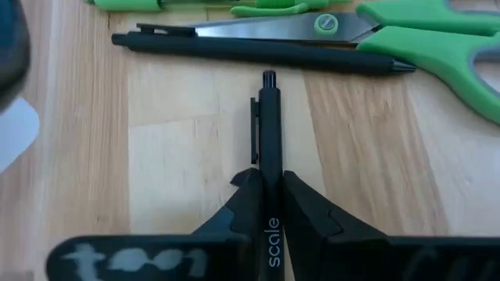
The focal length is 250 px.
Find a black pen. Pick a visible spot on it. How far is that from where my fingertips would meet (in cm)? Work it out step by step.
Where the fingertips would meet: at (275, 187), depth ≈ 11.0 cm
Black pen: at (169, 40), depth ≈ 9.2 cm
Ahead = object depth − fingertip depth = 9.2 − 11.0 = -1.8 cm
Right of the fingertips ≈ -4.0 cm
Down from the fingertips ≈ -5.7 cm
Distance = √(ahead² + right² + down²) = √((-1.8)² + (-4.0)² + (-5.7)²) = 7.2 cm
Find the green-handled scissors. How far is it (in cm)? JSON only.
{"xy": [441, 38], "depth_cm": 8.9}
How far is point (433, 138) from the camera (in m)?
0.09
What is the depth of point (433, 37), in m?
0.09
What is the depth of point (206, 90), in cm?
9.2
